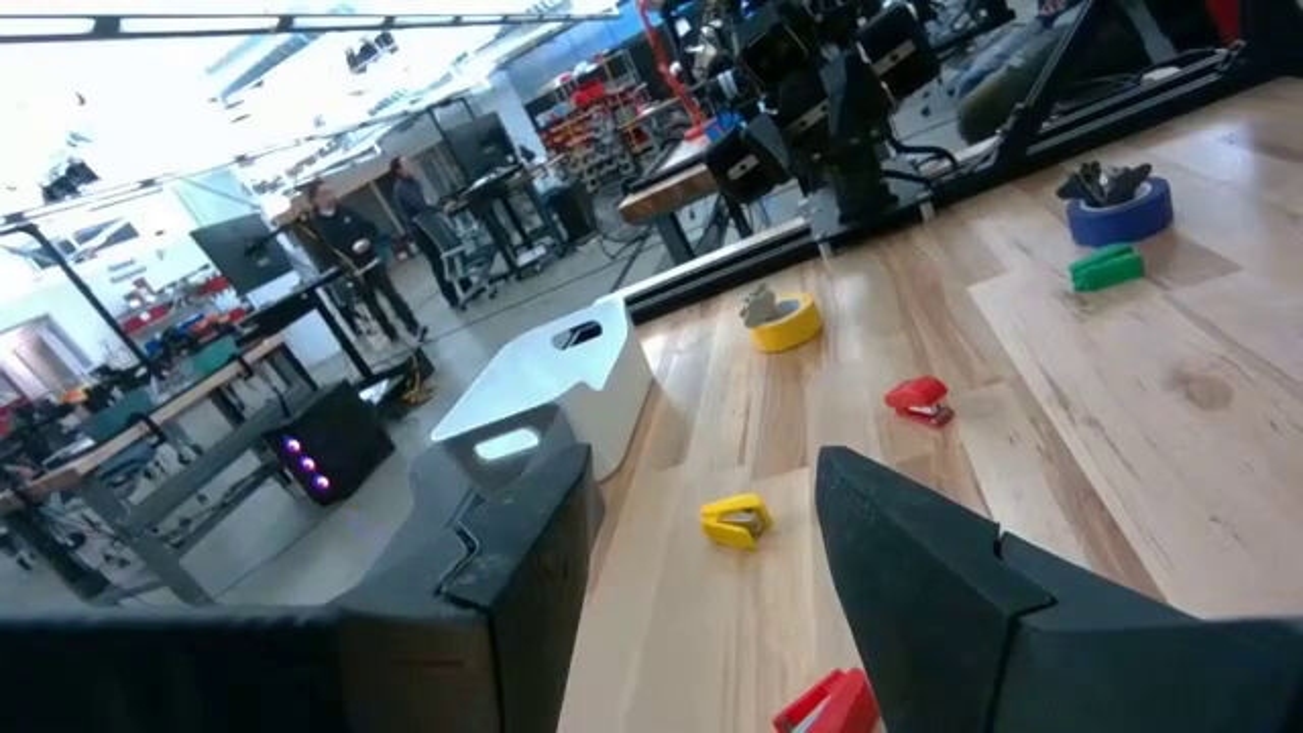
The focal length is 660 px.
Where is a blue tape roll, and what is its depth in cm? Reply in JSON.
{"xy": [1132, 220], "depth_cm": 46.0}
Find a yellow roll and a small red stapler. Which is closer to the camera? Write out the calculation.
Yellow roll: pixel (780, 334), depth ≈ 56.5 cm
Small red stapler: pixel (917, 398), depth ≈ 39.9 cm
Comparison: 39.9 < 56.5
Answer: small red stapler
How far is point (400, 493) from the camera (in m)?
3.136
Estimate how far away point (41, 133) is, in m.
3.540
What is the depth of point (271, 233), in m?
3.755
